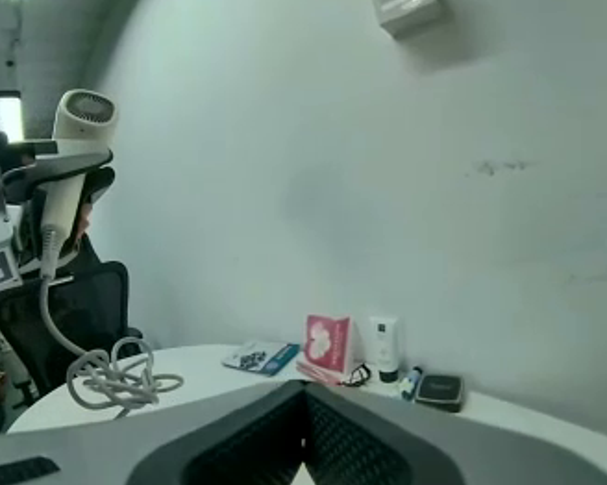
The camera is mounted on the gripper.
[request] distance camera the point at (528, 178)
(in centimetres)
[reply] 28.2 centimetres
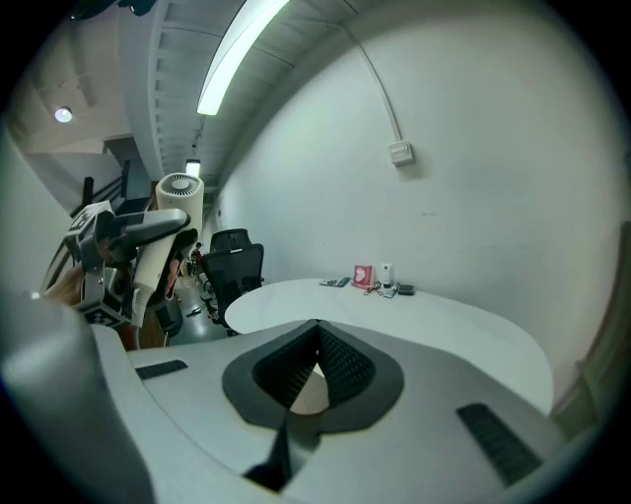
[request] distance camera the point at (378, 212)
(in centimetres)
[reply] 63.6 centimetres
